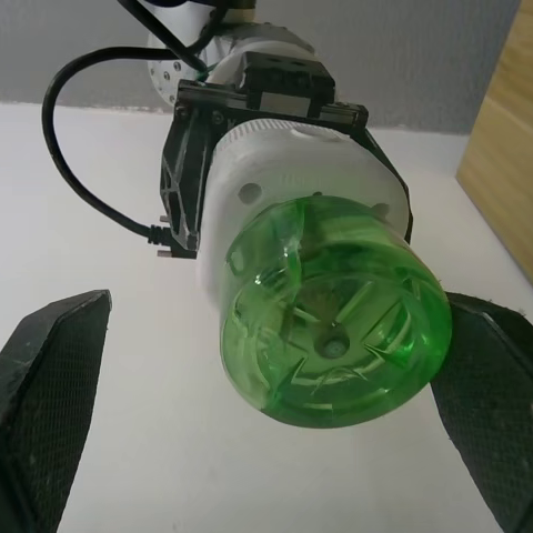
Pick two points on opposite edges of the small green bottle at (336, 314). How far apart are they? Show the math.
True span ~ 5.0 cm
Edge pixels: (336, 198), (336, 426)
Span in the image = 426 - 198 = 228 px
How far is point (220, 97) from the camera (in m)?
0.16
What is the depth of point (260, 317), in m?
0.09
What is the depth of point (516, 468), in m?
0.07
